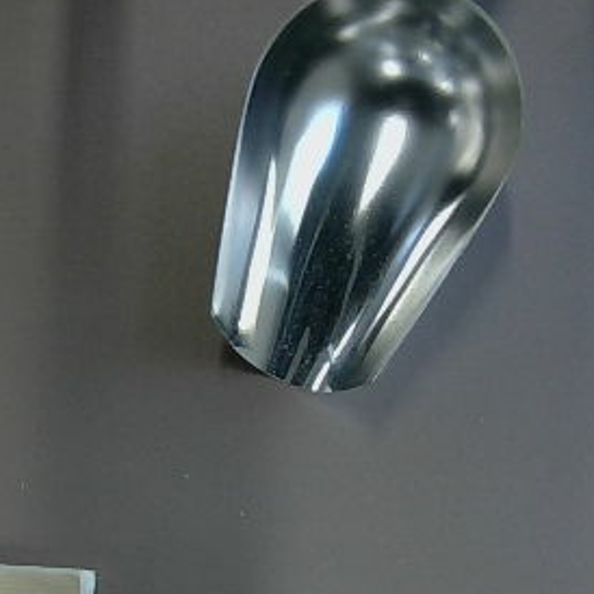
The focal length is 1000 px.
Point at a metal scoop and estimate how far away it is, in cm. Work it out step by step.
Location: (380, 133)
Edge pixels: (246, 112), (506, 173)
Apparent size = √((506 - 246)² + (173 - 112)²) = 267 px
Physical size ≈ 9.5 cm
Depth = focal length · physical size / apparent size = 1000 · 9.5 / 267 = 35.6 cm
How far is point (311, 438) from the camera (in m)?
0.391
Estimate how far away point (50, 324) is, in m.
0.409
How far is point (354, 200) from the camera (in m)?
0.368
